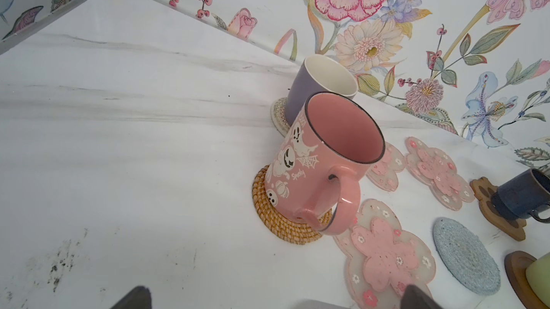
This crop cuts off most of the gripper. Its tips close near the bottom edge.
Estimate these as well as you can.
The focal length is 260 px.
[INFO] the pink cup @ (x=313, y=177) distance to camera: 9.5 in
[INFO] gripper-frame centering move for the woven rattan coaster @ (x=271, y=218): 0.1 in to the left and 4.1 in down
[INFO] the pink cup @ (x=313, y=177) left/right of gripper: Right
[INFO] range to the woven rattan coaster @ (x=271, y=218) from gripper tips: 7.9 in
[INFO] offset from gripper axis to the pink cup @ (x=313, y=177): 1.5 in to the right and 1.5 in down
